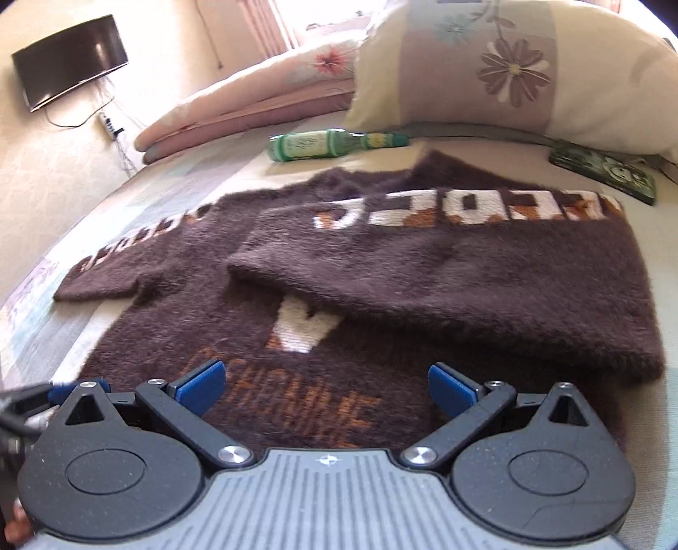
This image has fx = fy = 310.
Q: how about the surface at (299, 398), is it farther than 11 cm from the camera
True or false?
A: True
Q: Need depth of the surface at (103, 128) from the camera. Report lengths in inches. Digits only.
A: 52.2
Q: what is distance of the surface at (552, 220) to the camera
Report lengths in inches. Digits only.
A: 7.5
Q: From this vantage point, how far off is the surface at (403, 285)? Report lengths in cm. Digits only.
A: 20.1
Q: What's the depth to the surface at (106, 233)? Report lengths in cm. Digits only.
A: 60.5
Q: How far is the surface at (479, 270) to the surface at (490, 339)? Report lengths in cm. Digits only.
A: 5.7
